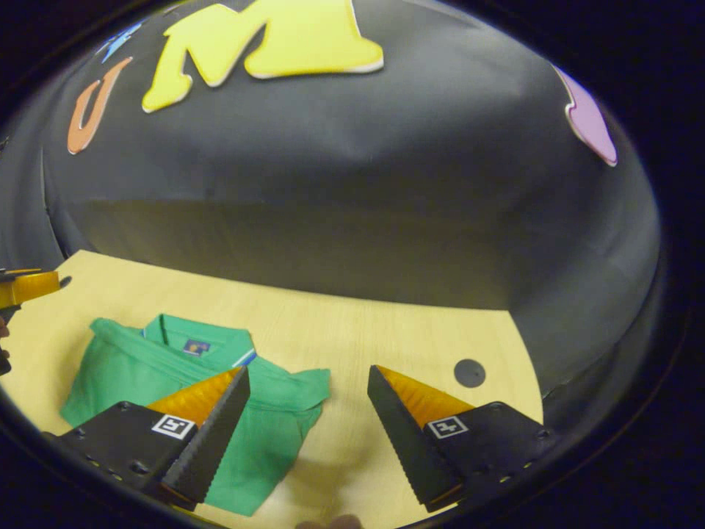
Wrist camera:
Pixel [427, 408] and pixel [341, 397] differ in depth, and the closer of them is pixel [427, 408].
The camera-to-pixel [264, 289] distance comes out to 36.2 cm.
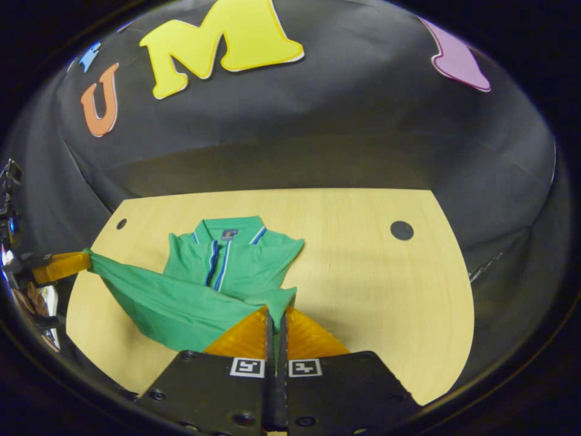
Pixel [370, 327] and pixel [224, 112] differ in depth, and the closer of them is pixel [370, 327].
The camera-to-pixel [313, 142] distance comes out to 34.8 cm.
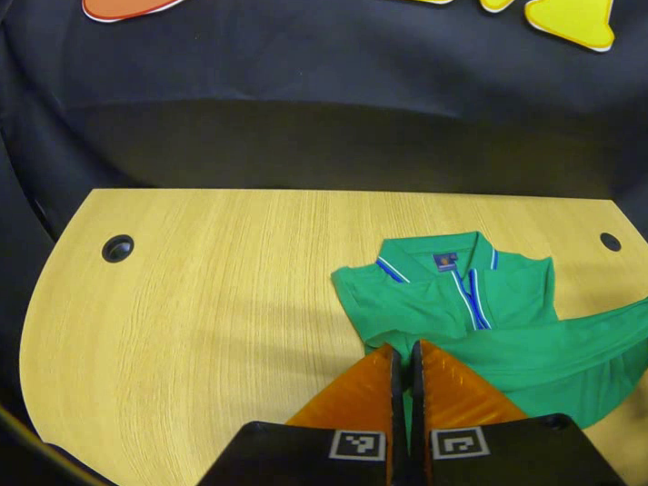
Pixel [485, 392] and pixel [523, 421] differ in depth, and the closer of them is pixel [523, 421].
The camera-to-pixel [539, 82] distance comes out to 20.1 cm.
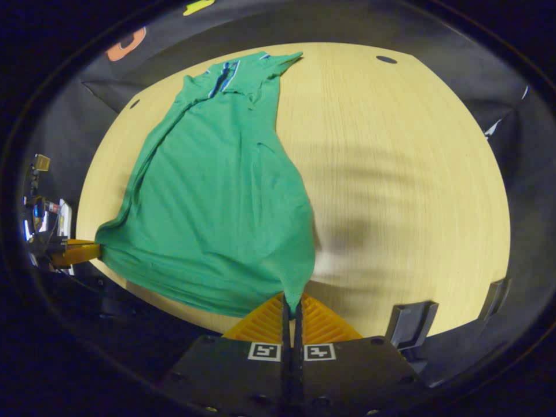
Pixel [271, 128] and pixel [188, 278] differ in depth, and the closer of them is pixel [188, 278].
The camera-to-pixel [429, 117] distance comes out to 17.6 cm.
